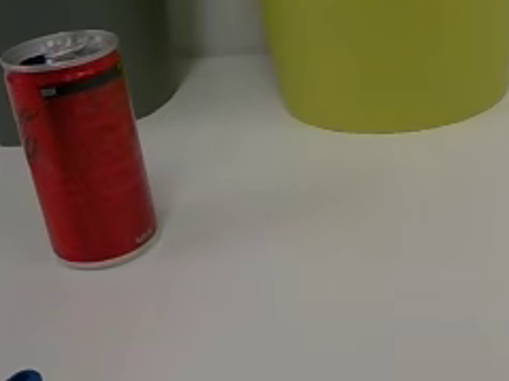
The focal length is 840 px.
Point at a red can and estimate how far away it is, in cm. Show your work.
Pixel: (73, 111)
Edge pixels: (55, 36), (106, 262)
Apparent size = √((106 - 55)² + (262 - 36)²) = 232 px
Physical size ≈ 11.0 cm
Depth = focal length · physical size / apparent size = 840 · 11.0 / 232 = 39.8 cm
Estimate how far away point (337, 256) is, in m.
0.394
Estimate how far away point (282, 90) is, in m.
0.571
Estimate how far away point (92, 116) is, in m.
0.370
